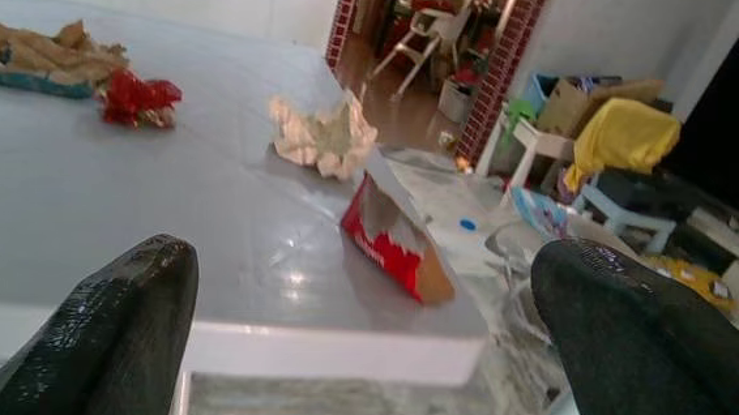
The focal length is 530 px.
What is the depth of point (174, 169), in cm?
45.4
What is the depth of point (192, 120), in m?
0.562
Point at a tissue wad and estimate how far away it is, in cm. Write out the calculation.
Pixel: (334, 141)
Edge pixels: (274, 141), (377, 133)
Span in the image = sqrt((377 - 274)^2 + (141 - 133)^2) = 103 px
Physical span: about 10.3 cm
Depth = focal length * physical span / span in the image = 530 * 10.3 / 103 = 53.0 cm
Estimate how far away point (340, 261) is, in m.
0.391
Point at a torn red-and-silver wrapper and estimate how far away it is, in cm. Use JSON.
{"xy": [401, 245], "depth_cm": 36.6}
